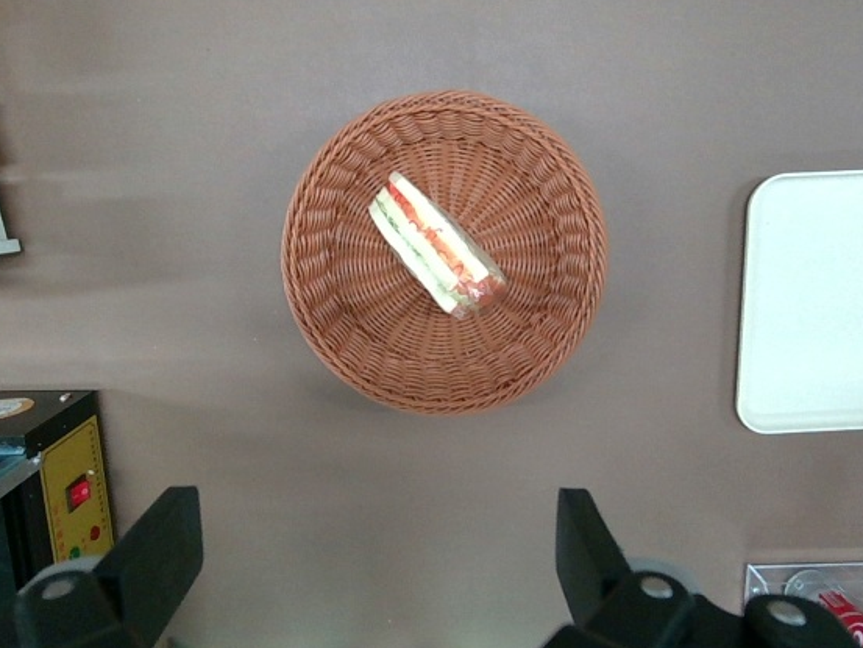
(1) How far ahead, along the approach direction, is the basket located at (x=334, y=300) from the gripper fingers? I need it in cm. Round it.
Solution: 43
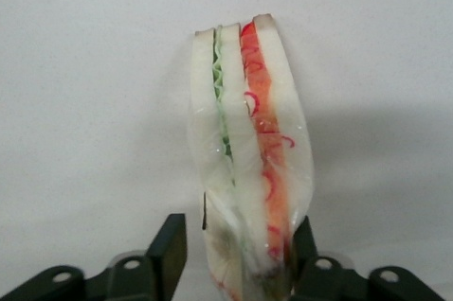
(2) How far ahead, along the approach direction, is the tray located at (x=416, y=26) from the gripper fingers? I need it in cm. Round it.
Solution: 7
